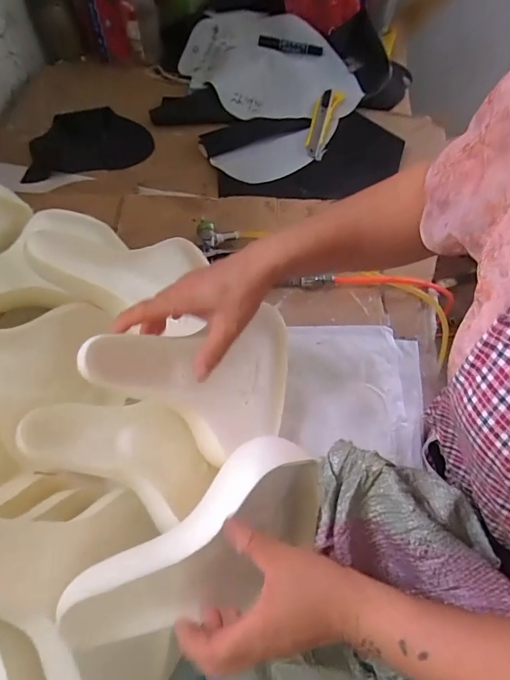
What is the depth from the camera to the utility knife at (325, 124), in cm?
83.2
